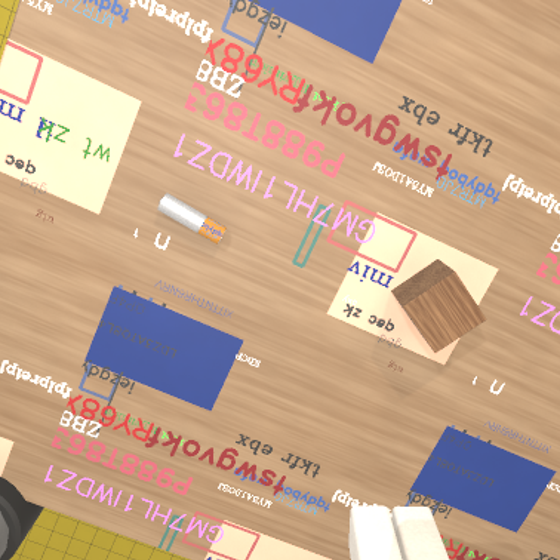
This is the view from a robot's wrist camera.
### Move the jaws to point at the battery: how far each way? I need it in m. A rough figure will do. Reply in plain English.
To line the gripper up with the battery, it should move 0.10 meters to the left and 0.05 meters up.

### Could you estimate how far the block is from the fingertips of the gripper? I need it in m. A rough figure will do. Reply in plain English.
Measured at the fingertips, my distance to the block is 0.25 meters.

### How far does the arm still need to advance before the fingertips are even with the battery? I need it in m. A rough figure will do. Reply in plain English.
To be level with the battery, the gripper must still advance 0.26 meters.

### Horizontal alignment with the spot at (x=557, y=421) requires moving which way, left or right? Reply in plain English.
For alignment with the spot at (x=557, y=421), the direction of travel is right.

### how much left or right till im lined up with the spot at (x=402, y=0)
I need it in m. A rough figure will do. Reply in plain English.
Relative to the jaws, the side-to-side position of the spot at (x=402, y=0) is 0.05 meters to the right.

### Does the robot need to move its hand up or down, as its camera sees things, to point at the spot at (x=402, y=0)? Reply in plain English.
In this camera frame, the fingers aim at the spot at (x=402, y=0) once they move up.

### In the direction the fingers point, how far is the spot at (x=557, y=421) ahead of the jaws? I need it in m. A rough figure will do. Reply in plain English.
The spot at (x=557, y=421) lies ahead of the gripper tips, along the gripper axis, by 0.28 meters.

